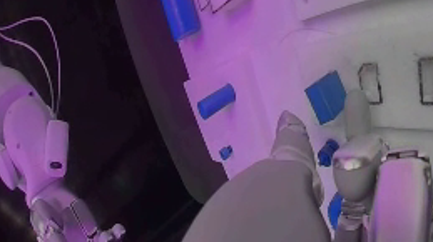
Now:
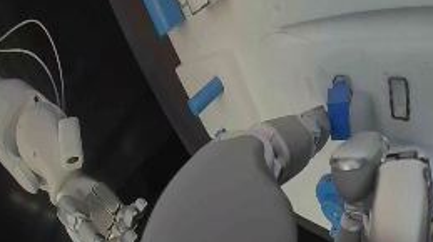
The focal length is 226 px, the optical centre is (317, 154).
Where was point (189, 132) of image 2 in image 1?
[188, 161]
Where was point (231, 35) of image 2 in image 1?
[249, 39]
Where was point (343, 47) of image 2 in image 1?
[372, 33]
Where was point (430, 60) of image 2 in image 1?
out of view
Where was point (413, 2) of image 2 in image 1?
out of view
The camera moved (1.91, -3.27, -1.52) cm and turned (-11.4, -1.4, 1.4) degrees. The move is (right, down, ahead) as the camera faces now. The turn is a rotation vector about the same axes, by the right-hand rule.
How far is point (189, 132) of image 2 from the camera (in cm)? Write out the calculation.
In image 1: (188, 161)
Lens distortion: too large to triangulate
Depth by eye ≈ 50.0 cm
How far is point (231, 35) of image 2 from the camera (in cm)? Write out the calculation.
In image 1: (249, 39)
Lens distortion: too large to triangulate
Depth by eye ≈ 18.9 cm
